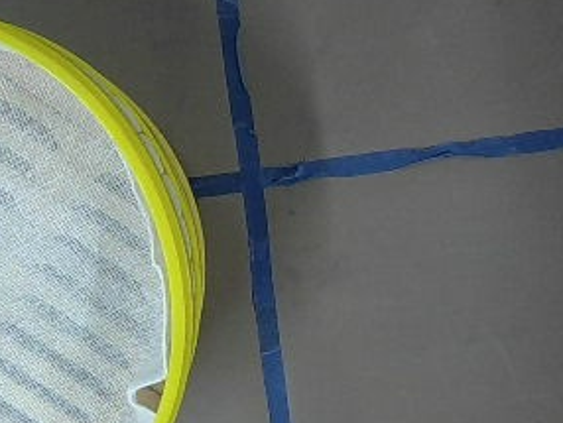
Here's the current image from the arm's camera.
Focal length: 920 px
[request] please estimate depth for the point at 164,12
A: 42.7 cm B: 10.2 cm C: 5.0 cm D: 20.8 cm
[reply] A
[request] I wonder if the point at 83,280 is further away from the camera than the point at 262,164.
A: Yes B: No
[reply] B
[request] The point at 380,193 and the point at 166,178: which one is nearer to the camera?
A: the point at 166,178 B: the point at 380,193
[reply] A
